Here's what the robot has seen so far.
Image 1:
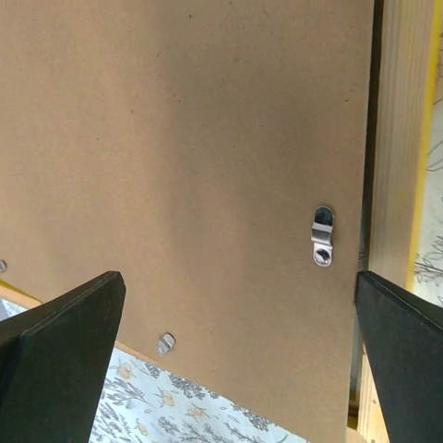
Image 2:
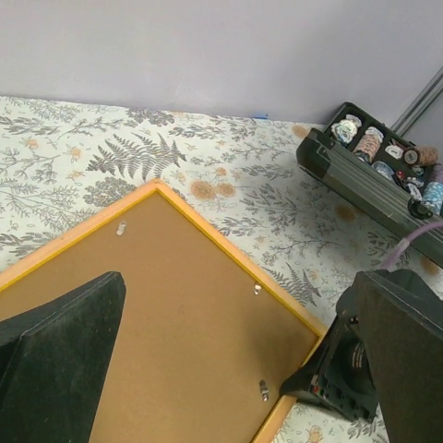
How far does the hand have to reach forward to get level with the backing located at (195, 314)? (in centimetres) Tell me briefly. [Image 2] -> That'd be 14.9 centimetres.
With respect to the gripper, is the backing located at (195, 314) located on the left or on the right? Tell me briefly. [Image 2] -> Left, as far as I can tell.
